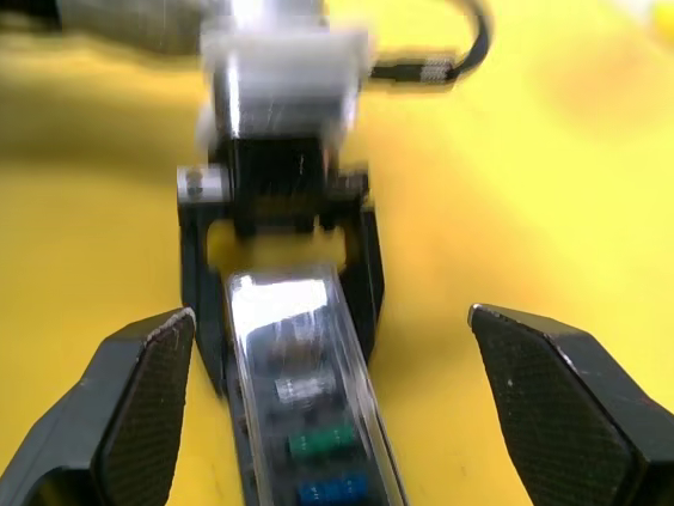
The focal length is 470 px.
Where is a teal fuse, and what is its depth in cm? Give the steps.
Pixel: (317, 444)
Edge pixels: (290, 450), (356, 434)
Apparent span = √((356 − 290)² + (450 − 434)²) = 68 px
True span ≈ 2.1 cm
Distance from the camera = focal length × true span ÷ apparent span = 470 × 2.1 ÷ 68 = 14.5 cm
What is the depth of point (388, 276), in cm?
21.8
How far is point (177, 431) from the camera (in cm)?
9.2
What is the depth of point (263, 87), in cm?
13.5
